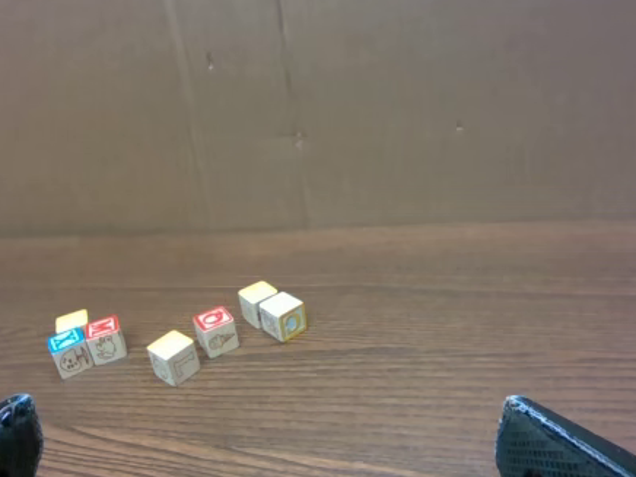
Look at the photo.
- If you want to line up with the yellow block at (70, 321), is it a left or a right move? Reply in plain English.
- Left, no doubt.
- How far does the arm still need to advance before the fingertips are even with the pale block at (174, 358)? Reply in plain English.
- I'd say 24.5 centimetres.
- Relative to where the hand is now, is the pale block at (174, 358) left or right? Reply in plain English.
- Left, judging by the image.
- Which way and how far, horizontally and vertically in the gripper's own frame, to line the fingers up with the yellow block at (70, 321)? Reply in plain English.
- It's 19.4 centimetres left and 18.7 centimetres down.
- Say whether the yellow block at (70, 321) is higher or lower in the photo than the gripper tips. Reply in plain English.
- The yellow block at (70, 321) is higher in the photo.
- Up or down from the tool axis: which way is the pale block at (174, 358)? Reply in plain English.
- Move the gripper down.
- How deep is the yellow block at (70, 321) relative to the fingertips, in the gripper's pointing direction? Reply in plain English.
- 31.8 centimetres or so.
